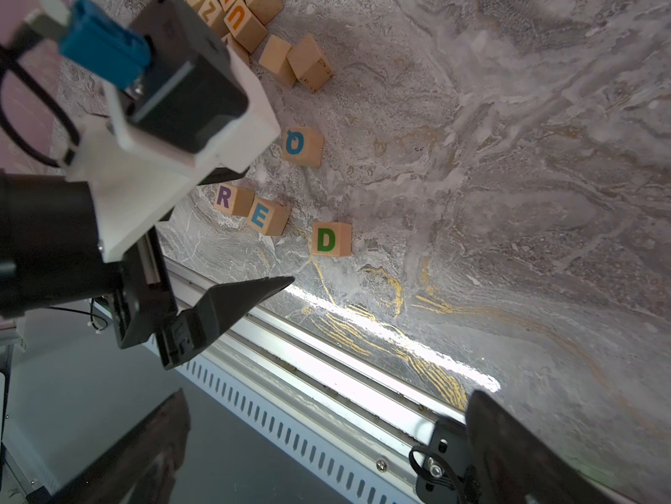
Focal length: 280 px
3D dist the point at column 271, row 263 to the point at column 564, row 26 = 12 inches
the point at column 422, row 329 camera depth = 10 inches
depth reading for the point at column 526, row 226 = 9 inches
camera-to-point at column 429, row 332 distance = 10 inches
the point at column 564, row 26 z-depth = 8 inches
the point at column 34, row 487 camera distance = 22 inches
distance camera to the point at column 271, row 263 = 13 inches
